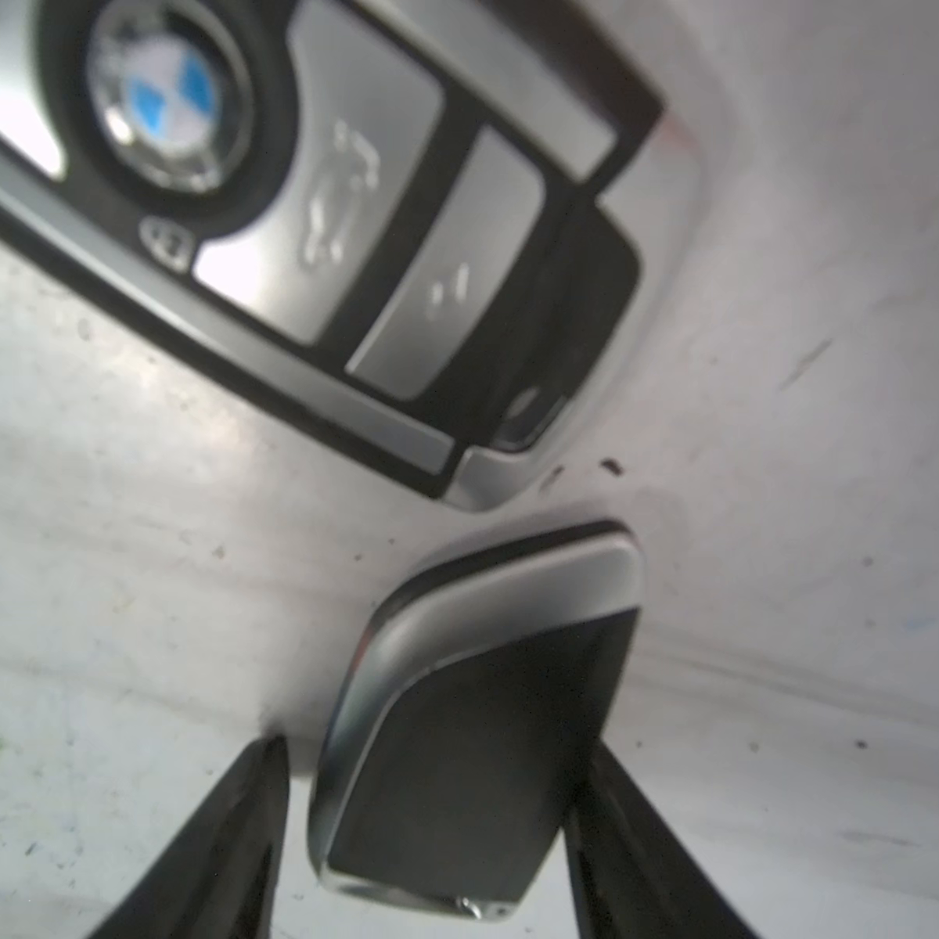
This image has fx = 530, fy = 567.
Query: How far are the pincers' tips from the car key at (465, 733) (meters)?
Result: The fingertips are 0.025 m from the car key at (465, 733).
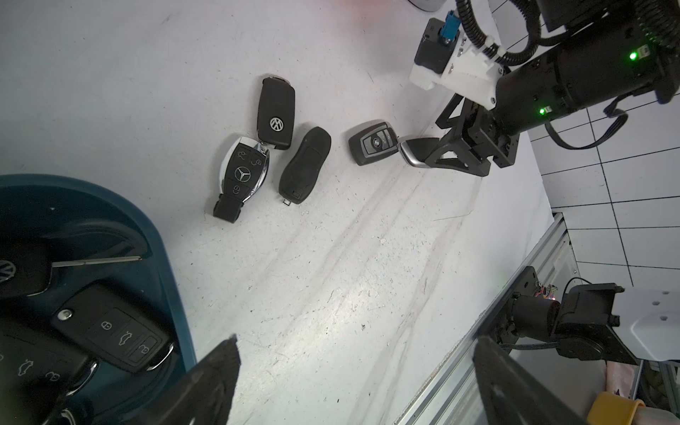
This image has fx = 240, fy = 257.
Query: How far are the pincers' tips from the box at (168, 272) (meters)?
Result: The fingertips are 0.114 m from the box at (168, 272).
